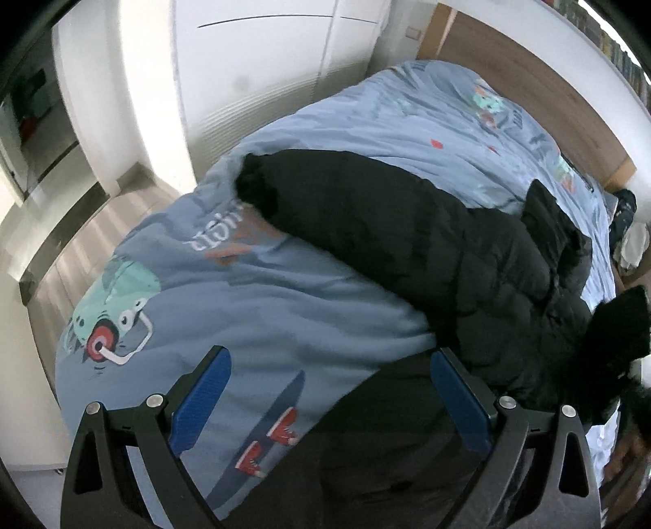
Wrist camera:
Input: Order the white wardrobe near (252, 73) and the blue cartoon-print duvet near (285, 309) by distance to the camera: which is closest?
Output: The blue cartoon-print duvet is the nearer one.
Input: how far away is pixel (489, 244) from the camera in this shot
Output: Estimated at 334 millimetres.
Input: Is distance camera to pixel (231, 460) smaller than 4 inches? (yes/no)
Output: No.
